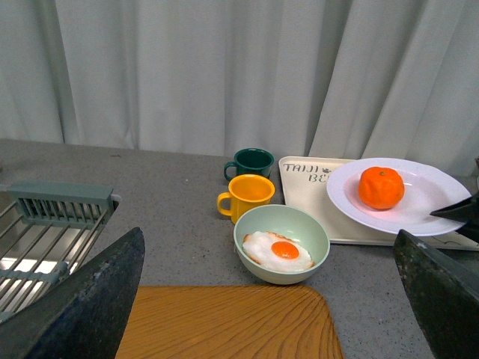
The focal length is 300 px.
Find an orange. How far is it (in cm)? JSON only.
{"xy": [380, 187], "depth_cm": 50.7}
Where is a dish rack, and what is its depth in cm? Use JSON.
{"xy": [53, 224], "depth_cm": 58.5}
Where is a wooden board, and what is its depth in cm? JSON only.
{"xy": [224, 321], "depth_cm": 35.2}
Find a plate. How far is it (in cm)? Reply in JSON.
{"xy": [426, 191], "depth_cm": 55.1}
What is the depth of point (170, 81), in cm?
62.7
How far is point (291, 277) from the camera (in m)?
0.377
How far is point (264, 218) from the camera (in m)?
0.473
